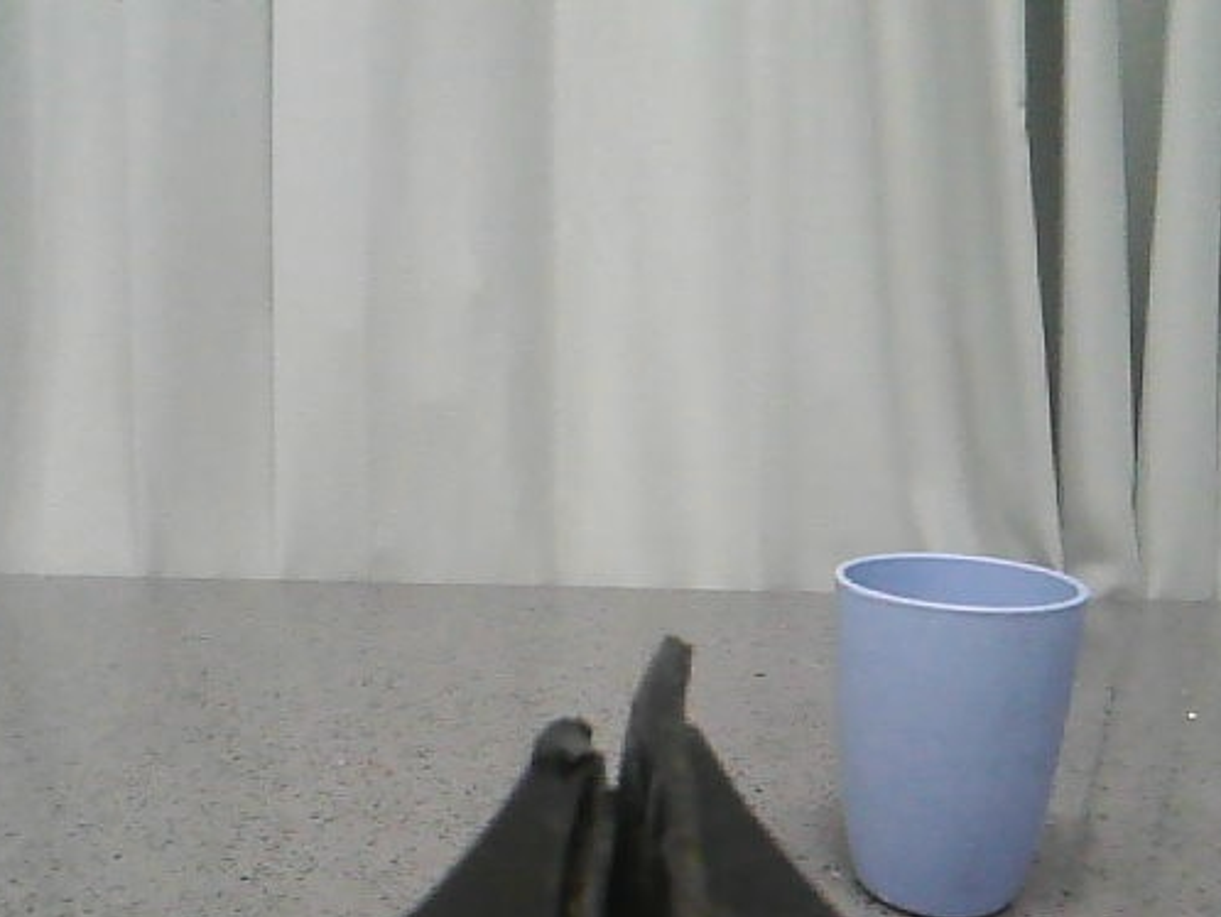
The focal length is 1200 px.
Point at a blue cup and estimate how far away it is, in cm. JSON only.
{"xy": [957, 643], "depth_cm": 35.4}
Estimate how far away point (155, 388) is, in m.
0.772
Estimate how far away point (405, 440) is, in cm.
78.4
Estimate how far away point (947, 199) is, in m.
0.754
